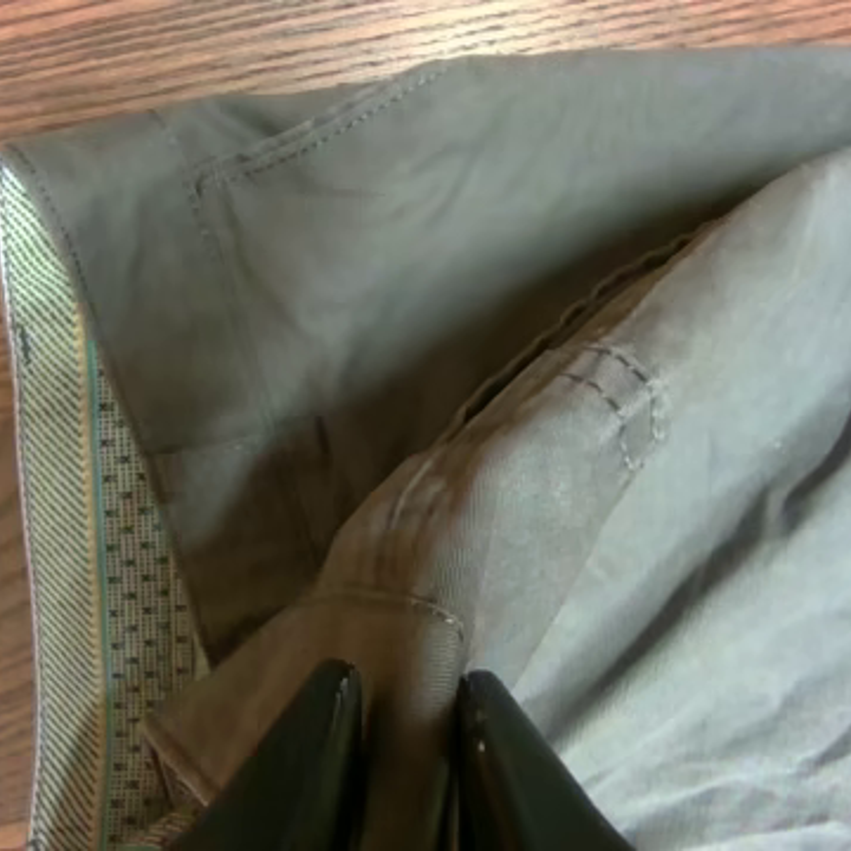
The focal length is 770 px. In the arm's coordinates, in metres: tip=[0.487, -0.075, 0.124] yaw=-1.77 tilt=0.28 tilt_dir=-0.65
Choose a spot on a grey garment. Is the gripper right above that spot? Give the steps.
Grey garment: at (736, 488)
Going straight down, the gripper lands at: (355, 466)
Gap right in the picture ≈ 0.107 m
Gap up in the picture ≈ -0.007 m
Picture right, in the arm's axes = (cos(yaw), sin(yaw)) = (cos(-1.77), sin(-1.77)) = (-0.198, -0.980)
Picture up, in the arm's axes = (-sin(yaw), cos(yaw)) = (0.980, -0.198)
Move = gap right × picture right + gap up × picture up = 0.107 × (-0.198, -0.980) + (-0.007) × (0.980, -0.198) = (-0.028, -0.103) m
New position = tip + move = (0.487, -0.075) + (-0.028, -0.103) = (0.459, -0.178) m
Distance to move = √((-0.028)² + (-0.103)²) = 0.107 m
Lined up (within 0.02 m)? 0.107 ≥ 0.02, so no
